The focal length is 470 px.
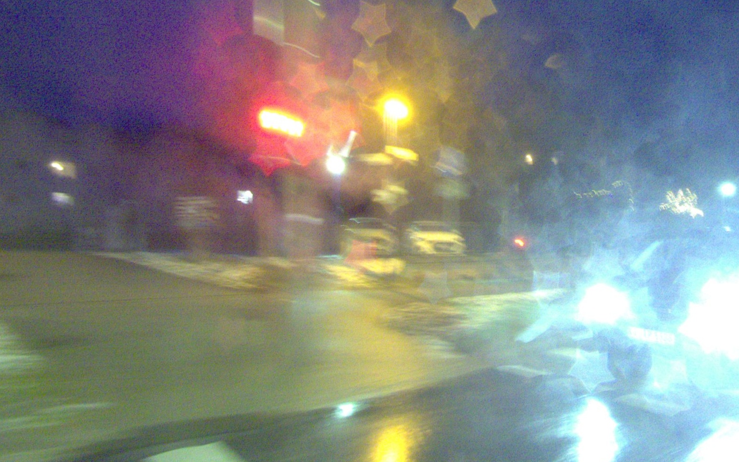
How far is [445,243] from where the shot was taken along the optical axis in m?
16.1

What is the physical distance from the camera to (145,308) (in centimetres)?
821

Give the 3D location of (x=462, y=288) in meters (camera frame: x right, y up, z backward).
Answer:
(2.51, -1.49, -12.42)

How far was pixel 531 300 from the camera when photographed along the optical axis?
31.7 feet

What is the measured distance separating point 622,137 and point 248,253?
3619 cm

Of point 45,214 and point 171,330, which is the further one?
point 45,214

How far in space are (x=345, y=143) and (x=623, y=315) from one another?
3786 millimetres

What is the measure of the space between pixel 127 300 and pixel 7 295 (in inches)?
84.8

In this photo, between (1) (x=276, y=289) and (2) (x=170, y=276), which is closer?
(1) (x=276, y=289)

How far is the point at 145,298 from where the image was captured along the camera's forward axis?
914cm

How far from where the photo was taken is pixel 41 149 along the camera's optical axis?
42504 millimetres

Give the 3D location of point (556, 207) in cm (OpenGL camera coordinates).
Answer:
(1512, 178, -3736)

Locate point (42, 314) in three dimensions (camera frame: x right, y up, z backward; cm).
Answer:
(-516, -127, -749)

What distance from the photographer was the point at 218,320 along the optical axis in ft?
24.7

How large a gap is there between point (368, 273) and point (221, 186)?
5366 mm

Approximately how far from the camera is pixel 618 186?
42.5m

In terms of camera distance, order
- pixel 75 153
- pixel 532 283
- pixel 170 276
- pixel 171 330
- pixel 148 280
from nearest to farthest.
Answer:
pixel 171 330 < pixel 148 280 < pixel 170 276 < pixel 532 283 < pixel 75 153

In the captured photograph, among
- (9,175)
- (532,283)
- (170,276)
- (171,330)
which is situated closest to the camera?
(171,330)

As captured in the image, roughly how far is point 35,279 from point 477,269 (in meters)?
11.6

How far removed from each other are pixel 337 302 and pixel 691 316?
20.2ft

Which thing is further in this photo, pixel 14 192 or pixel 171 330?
pixel 14 192

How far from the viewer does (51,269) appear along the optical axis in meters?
11.7

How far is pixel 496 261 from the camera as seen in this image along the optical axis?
15.1 meters
